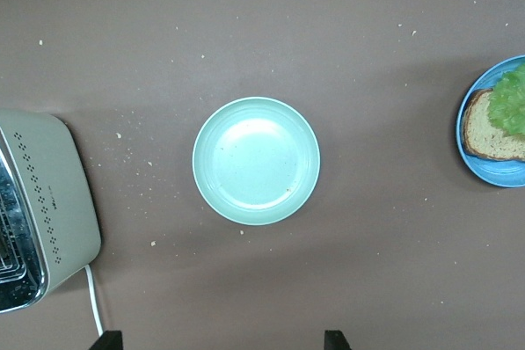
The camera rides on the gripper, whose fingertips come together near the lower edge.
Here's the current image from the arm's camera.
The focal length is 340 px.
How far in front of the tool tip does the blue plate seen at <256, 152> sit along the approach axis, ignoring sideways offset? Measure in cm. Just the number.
39.3
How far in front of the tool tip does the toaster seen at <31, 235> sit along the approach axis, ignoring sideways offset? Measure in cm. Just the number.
23.0
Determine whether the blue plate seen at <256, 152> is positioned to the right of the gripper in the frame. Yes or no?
Yes.
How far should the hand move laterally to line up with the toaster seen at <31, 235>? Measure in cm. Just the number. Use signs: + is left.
24.0
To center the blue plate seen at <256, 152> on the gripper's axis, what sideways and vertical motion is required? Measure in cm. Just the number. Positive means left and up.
-2.5, 11.7
